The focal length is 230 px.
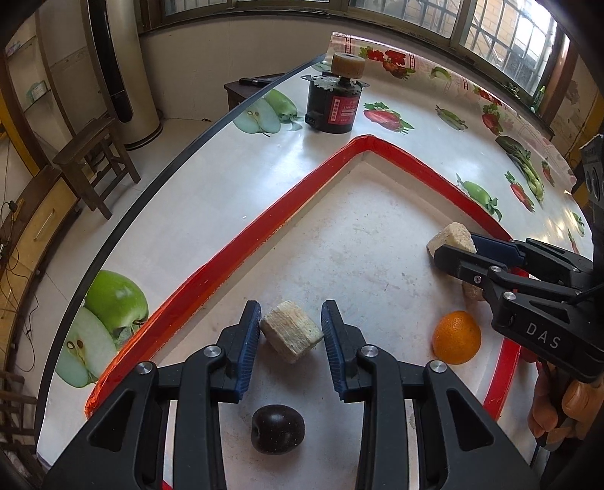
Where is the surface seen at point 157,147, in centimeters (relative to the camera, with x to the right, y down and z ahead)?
(-96.7, -73.2, 138.1)

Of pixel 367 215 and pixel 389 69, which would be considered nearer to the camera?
pixel 367 215

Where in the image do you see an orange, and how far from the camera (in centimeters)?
(457, 337), 10.2 centimeters

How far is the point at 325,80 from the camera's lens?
200 mm

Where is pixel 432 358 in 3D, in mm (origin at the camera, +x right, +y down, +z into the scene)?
(94, 74, 121)

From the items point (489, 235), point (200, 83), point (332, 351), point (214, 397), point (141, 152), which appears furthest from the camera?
point (141, 152)

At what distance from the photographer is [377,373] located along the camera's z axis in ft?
0.21

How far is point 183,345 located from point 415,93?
0.55 meters

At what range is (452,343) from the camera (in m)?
0.10

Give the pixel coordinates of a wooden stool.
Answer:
[88, 143]

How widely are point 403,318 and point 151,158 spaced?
1703mm

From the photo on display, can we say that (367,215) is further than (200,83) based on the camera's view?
No

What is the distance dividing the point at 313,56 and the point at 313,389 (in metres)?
1.38

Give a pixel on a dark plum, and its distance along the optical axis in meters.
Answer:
(278,434), 0.080 meters

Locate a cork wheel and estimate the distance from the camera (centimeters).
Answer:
[348, 65], 17.1 centimeters

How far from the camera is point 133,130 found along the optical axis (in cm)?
126.5

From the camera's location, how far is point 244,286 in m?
0.14

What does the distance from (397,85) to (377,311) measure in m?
0.47

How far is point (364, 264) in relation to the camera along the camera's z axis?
0.502 feet

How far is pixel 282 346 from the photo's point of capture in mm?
105

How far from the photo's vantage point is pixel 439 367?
0.06 meters
